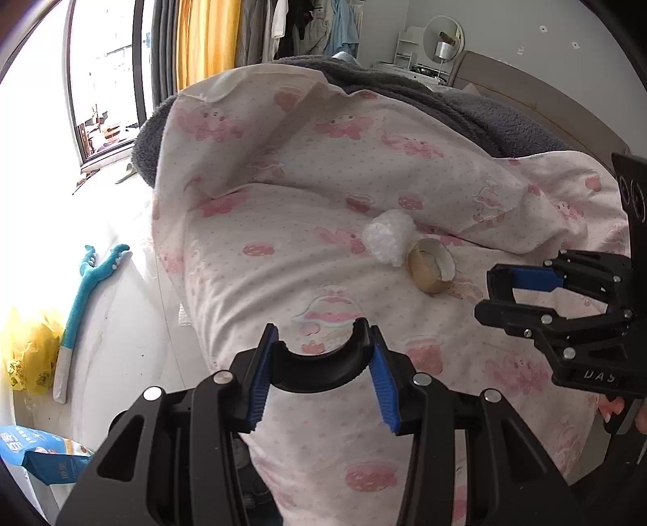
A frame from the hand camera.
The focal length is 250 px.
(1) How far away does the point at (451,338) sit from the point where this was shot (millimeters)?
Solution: Somewhere near 166mm.
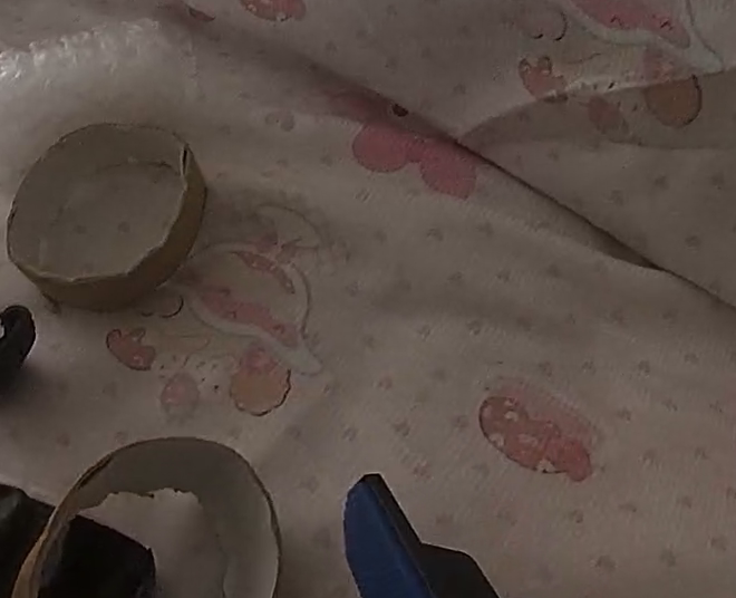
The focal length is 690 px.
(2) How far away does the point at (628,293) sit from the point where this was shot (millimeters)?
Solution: Somewhere near 166mm.
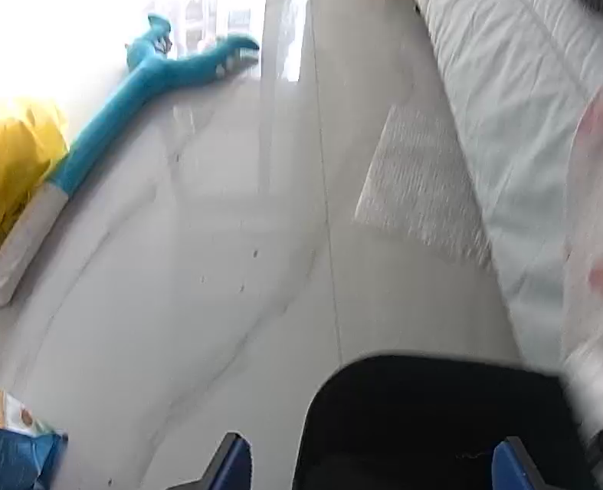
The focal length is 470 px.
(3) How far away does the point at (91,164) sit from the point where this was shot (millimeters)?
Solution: Somewhere near 684mm.
